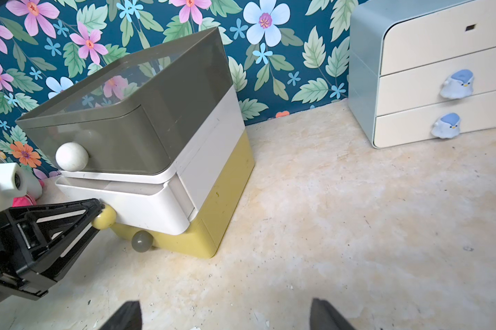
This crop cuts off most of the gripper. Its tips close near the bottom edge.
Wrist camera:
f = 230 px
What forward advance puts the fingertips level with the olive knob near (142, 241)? 18.5 centimetres
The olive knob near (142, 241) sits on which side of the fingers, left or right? left
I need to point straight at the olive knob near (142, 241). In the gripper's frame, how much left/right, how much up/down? 10.5 centimetres left / 12.2 centimetres down
